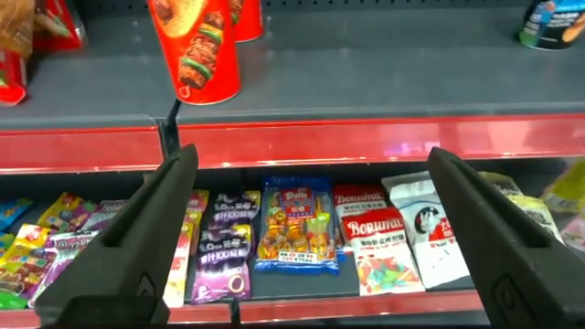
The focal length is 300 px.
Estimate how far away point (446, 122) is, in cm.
26.6
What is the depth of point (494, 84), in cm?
30.5
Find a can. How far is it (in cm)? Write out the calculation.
Location: (194, 27)
Edges: (164, 54), (234, 43)
Apparent size = sqrt((234 - 164)^2 + (54 - 43)^2) = 71 px
True size: about 6.1 cm
Distance from the camera = focal length * true size / apparent size = 300 * 6.1 / 71 = 25.8 cm
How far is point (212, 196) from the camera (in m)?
0.713
